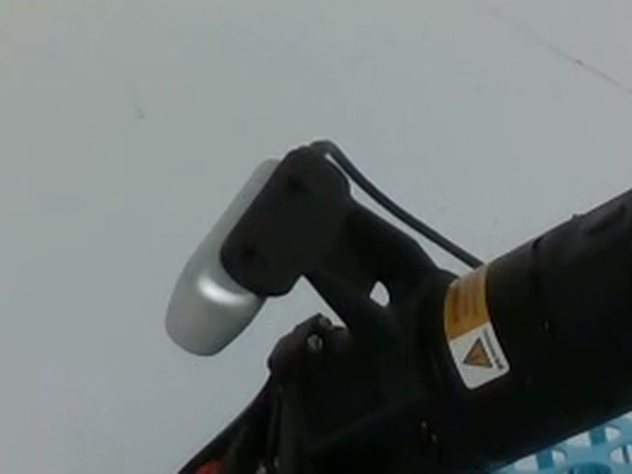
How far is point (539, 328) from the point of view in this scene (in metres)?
0.435

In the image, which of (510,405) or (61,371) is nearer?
(510,405)

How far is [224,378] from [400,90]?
16.5 cm

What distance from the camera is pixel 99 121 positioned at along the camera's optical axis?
0.648m

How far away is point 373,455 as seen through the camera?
1.558 feet

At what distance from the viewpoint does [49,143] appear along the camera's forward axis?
0.638 meters

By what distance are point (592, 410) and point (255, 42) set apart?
298 mm

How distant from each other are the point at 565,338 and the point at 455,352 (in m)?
0.037

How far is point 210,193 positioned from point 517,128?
174 mm

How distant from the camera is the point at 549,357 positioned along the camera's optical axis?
0.435m

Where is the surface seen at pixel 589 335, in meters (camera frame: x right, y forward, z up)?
(0.077, 0.426, -0.028)

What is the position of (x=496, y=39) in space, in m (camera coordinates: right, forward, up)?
(0.089, 0.743, 0.099)

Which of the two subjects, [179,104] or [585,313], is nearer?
[585,313]

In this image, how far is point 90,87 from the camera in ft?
2.108

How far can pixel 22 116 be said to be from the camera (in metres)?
0.630

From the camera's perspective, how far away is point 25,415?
656 millimetres

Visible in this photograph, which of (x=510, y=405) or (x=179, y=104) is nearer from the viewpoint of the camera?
(x=510, y=405)

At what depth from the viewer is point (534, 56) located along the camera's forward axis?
2.483 feet

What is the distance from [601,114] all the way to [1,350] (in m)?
0.341

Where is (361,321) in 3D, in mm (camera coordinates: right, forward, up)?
(15, 471, -27)

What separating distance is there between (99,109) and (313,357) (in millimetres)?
211
